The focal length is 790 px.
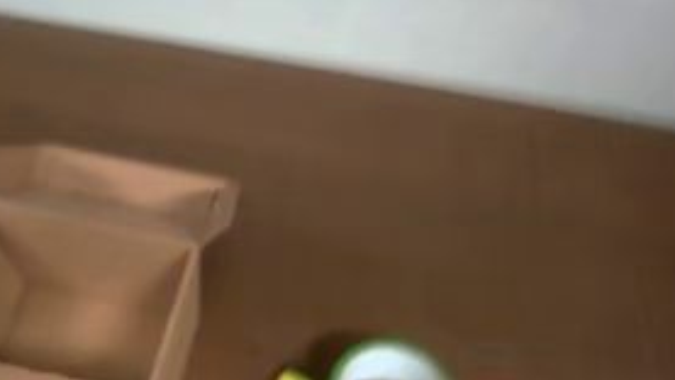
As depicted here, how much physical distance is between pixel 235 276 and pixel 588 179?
0.366 meters

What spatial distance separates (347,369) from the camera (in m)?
0.597

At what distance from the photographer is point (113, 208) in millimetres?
683

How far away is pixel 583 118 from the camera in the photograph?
0.900 meters

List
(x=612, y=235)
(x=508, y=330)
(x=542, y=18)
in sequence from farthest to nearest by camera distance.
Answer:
(x=542, y=18), (x=612, y=235), (x=508, y=330)

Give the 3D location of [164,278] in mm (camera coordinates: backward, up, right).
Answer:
(-616, -71, -137)

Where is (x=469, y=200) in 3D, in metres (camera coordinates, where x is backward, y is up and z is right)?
(-0.793, -0.011, 0.118)

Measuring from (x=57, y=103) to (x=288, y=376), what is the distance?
399 millimetres

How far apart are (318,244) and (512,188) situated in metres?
0.207

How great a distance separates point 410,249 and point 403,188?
0.246ft

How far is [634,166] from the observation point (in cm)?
85.7

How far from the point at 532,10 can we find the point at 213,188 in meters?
0.367

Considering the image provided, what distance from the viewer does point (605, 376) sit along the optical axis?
68.4cm

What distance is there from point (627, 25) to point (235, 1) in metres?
0.386

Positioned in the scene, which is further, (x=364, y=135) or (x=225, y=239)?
(x=364, y=135)

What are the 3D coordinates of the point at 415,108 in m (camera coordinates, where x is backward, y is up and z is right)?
(-0.874, 0.086, 0.077)

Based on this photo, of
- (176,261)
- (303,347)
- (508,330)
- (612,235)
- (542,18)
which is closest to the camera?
(176,261)

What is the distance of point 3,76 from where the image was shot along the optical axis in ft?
2.704

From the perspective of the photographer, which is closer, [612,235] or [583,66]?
[612,235]

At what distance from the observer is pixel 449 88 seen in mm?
903

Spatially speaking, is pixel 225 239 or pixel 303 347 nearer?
pixel 303 347

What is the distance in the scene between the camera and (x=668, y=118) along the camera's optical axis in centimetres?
91.4

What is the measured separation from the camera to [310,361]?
0.646 metres
